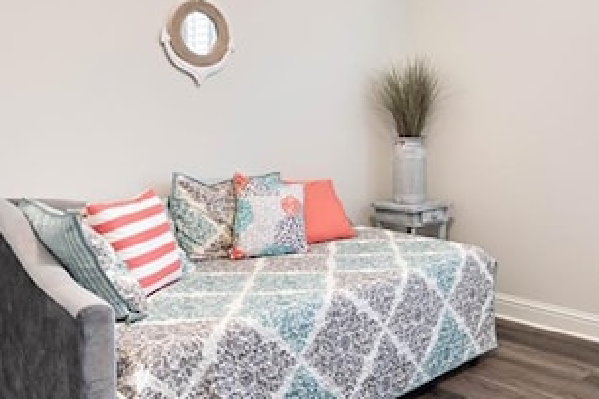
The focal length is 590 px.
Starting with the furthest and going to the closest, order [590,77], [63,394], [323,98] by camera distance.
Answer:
[323,98] > [590,77] > [63,394]

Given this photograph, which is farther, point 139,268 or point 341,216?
point 341,216

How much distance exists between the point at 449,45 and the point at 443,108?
0.40 meters

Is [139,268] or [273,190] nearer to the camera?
[139,268]

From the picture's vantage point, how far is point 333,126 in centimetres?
349

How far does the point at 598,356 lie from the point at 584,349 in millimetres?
107

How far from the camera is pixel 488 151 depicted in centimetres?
338

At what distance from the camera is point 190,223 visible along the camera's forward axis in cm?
272

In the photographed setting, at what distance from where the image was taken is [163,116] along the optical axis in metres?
2.81

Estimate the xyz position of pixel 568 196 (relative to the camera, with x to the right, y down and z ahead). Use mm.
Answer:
(1473, -13, 3021)

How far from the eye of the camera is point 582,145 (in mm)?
2926

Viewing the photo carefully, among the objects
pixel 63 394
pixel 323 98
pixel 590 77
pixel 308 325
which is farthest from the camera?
pixel 323 98

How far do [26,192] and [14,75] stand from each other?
1.48 feet

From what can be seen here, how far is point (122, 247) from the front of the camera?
2.25 metres

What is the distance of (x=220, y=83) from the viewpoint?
2985mm

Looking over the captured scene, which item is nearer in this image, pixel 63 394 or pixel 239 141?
pixel 63 394

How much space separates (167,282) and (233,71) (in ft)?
3.91

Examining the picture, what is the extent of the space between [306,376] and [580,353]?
1.58 meters

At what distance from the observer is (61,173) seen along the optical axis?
2.54m

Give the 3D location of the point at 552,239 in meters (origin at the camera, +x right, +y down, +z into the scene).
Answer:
(1.42, 0.23, 3.12)

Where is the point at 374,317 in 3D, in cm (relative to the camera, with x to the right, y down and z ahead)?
(30, 45, 228)

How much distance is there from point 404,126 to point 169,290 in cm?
182

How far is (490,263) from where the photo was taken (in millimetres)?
2779
